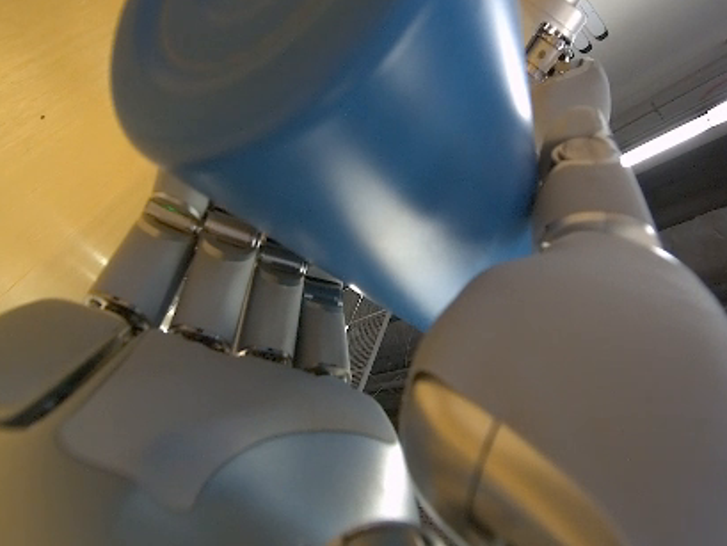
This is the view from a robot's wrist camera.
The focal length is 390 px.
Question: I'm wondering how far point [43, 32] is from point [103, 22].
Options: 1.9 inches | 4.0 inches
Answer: 1.9 inches

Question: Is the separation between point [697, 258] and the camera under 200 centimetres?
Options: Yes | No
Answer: No

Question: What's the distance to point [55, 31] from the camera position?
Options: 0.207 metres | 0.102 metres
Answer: 0.207 metres

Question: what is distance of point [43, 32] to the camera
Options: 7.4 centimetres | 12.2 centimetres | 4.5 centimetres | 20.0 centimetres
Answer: 20.0 centimetres

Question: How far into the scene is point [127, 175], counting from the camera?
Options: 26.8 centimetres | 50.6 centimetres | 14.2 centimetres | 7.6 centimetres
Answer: 50.6 centimetres

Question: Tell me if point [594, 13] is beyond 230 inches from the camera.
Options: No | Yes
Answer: No

